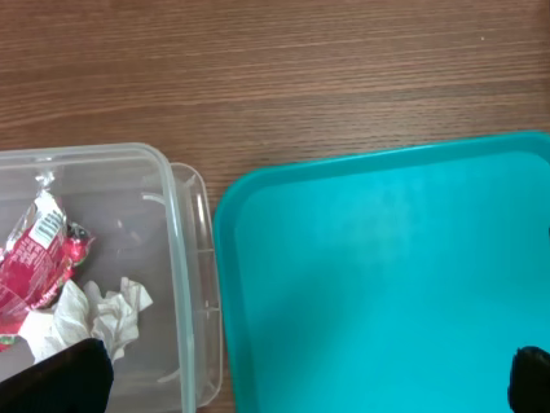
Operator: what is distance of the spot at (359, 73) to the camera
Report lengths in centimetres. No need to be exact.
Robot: 35 centimetres
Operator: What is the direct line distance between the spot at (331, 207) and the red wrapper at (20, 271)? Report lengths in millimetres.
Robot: 234 millimetres
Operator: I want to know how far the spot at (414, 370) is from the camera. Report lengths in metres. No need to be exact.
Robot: 0.33 metres
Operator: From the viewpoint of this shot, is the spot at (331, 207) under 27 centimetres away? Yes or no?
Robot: no
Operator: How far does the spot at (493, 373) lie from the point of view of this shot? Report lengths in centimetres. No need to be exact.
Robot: 32 centimetres
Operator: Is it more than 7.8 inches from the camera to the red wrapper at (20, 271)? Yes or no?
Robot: yes
